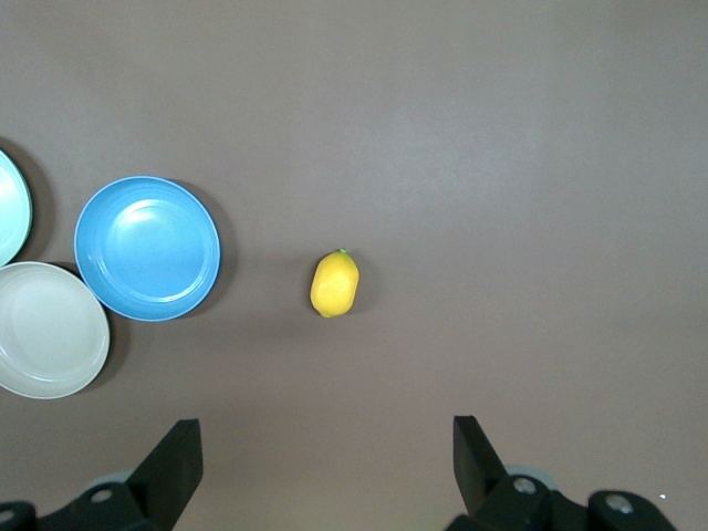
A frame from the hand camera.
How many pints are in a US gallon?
There are 8 US pints in a US gallon.
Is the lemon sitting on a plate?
No, it's on the bare surface.
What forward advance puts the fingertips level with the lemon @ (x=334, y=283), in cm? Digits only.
38.2
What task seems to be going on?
Perhaps picking up the fruit to put on a plate.
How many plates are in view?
Three, one only partly visible.
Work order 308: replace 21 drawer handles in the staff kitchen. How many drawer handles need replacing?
The work order calls for 21 drawer handles to be replaced.
